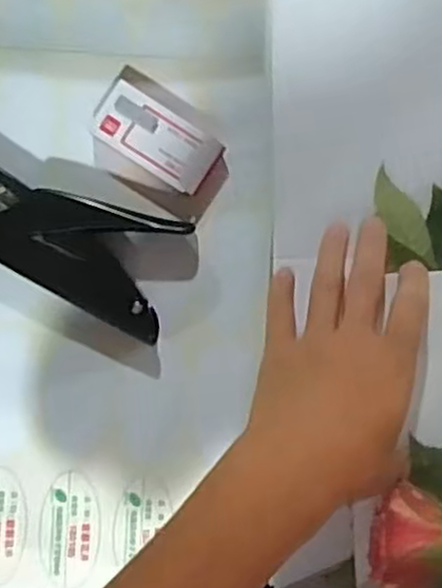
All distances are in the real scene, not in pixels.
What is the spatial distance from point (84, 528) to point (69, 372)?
3.68 inches

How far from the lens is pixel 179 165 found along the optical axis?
17.23 inches

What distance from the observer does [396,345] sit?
0.335 metres

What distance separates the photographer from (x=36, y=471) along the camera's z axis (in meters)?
0.453

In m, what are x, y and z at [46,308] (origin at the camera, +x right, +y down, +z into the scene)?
(-0.101, 0.008, 0.448)

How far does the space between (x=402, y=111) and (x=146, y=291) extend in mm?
185

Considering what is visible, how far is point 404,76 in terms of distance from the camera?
1.391 ft

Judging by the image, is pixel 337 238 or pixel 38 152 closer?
pixel 337 238

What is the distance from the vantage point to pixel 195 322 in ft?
1.480

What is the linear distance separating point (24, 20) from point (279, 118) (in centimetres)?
17.2

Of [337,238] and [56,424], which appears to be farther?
[56,424]

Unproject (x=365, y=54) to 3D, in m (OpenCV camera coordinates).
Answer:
(0.085, -0.140, 0.425)

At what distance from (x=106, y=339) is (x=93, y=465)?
0.075 meters

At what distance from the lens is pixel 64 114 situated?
46.3 cm

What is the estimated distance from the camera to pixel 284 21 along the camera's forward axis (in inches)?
16.68

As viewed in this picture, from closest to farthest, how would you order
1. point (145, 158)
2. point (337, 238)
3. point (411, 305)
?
point (411, 305) → point (337, 238) → point (145, 158)

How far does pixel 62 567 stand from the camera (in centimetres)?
45.2

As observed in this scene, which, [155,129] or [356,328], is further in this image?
[155,129]

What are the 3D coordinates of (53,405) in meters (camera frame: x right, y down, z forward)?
(-0.098, 0.066, 0.453)

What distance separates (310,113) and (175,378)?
0.579 feet

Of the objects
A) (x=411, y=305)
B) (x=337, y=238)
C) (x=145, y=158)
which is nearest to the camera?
(x=411, y=305)

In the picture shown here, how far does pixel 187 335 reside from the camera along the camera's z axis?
0.452m

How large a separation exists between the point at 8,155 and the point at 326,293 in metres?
0.217
